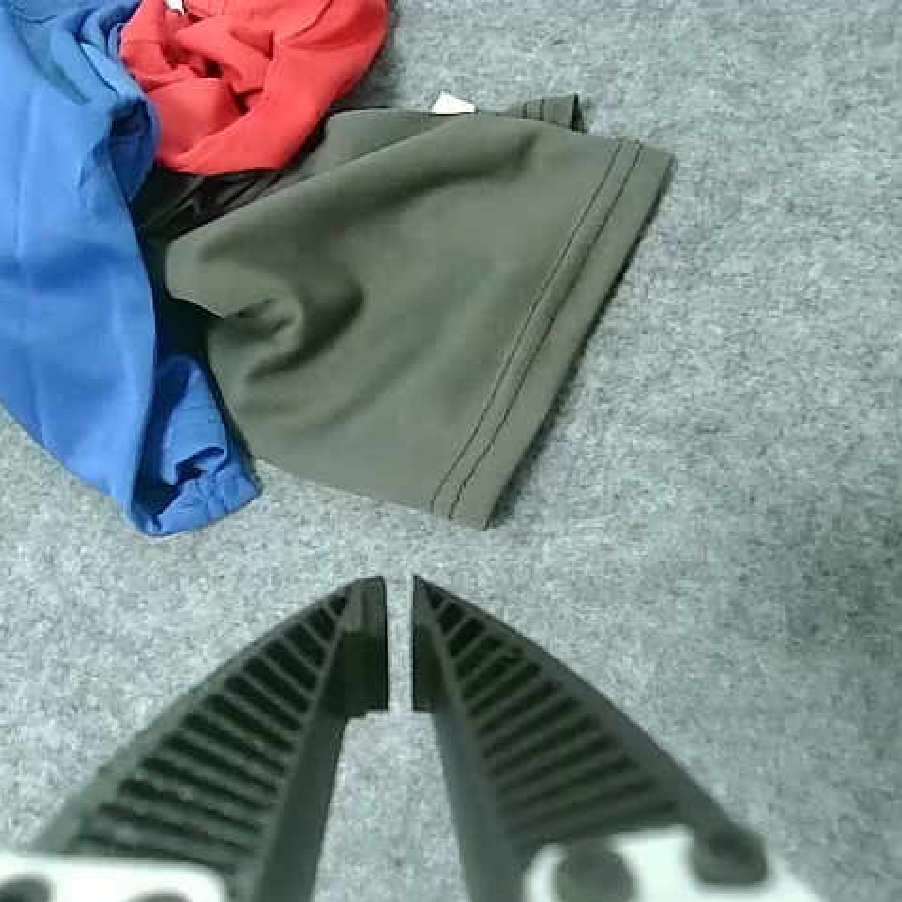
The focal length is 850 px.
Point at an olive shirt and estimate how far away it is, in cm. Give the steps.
Position in the image: (400, 321)
Edges: (267, 462), (444, 114)
Size in the image = √((444 - 267)² + (462 - 114)²) = 390 px
Actual size ≈ 13.5 cm
Distance = focal length × actual size / size in the image = 850 × 13.5 / 390 = 29.4 cm
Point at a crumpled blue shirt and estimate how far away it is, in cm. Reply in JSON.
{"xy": [2, 228], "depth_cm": 28.0}
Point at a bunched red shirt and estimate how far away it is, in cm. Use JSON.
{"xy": [256, 69], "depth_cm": 30.6}
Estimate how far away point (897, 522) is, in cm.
24.6
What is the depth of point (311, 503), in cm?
29.7
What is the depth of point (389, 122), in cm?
29.7
